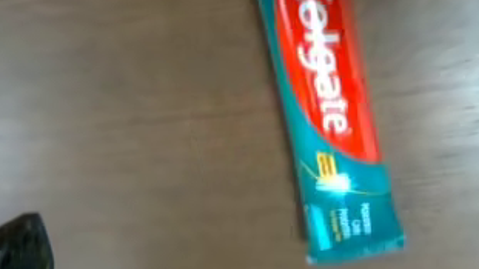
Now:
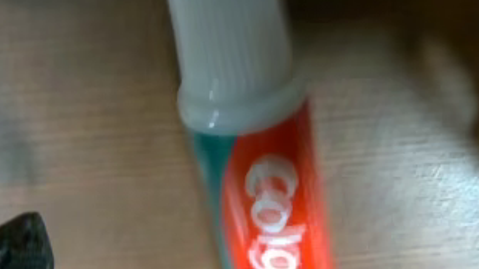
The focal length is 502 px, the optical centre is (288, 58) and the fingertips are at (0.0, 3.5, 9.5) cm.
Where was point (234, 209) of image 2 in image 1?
[285, 10]
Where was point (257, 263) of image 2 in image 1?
[305, 59]
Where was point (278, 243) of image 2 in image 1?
[320, 41]
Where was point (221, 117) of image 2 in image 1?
out of view
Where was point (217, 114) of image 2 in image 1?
out of view
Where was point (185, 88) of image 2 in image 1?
out of view
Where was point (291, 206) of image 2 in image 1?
[329, 11]
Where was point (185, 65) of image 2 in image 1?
out of view
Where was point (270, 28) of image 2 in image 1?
out of view
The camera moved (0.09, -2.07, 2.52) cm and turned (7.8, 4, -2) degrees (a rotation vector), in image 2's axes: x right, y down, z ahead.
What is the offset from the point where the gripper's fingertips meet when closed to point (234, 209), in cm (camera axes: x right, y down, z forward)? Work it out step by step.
Match in image 1: (285, 10)
Lens distortion: small
Corrected for the turn = (285, 10) rotated by (-7.8, -4, 2) degrees = (250, 78)
Disparity in y = 78 − 209 = -131 px
Pixels from centre = 78 − 58 = 20 px
Depth = (focal length × move down − pixels from centre × move ahead) / disparity = (502 × (-2.07) − 20 × 2.52) / (-131) = (-1039.14 − 50.4) / (-131) = -1089.54 / (-131) = 8.3 cm
Right of the camera = (x − centre x) × depth / focal length = (234 − 288) × 8.3 / 502 = -0.9 cm
Down from the camera = (y − centre y) × depth / focal length = (209 − 58) × 8.3 / 502 = 2.5 cm
From the fingertips = (right, down, depth) − fingertips = (-0.9, 2.5, 8.3) − (0.0, 3.5, 9.5) = (-0.9, -1.0, -1.2) cm
Between the fingers? maybe
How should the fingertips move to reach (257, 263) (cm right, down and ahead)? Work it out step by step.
Match in image 1: (305, 59)
Lens distortion: small
Corrected for the turn = (305, 59) rotated by (-7.8, -4, 2) degrees = (269, 128)
Disparity in y = 128 − 263 = -135 px
Pixels from centre = 128 − 58 = 70 px
Depth = (focal length × move down − pixels from centre × move ahead) / disparity = (502 × (-2.07) − 70 × 2.52) / (-135) = (-1039.14 − 176.4) / (-135) = -1215.54 / (-135) = 9.0 cm
Right of the camera = (x − centre x) × depth / focal length = (257 − 288) × 9.0 / 502 = -0.6 cm
Down from the camera = (y − centre y) × depth / focal length = (263 − 58) × 9.0 / 502 = 3.7 cm
From the fingertips = (right, down, depth) − fingertips = (-0.6, 3.7, 9.0) − (0.0, 3.5, 9.5) = (-0.6, 0.2, -0.5) cm
Between the fingers? yes
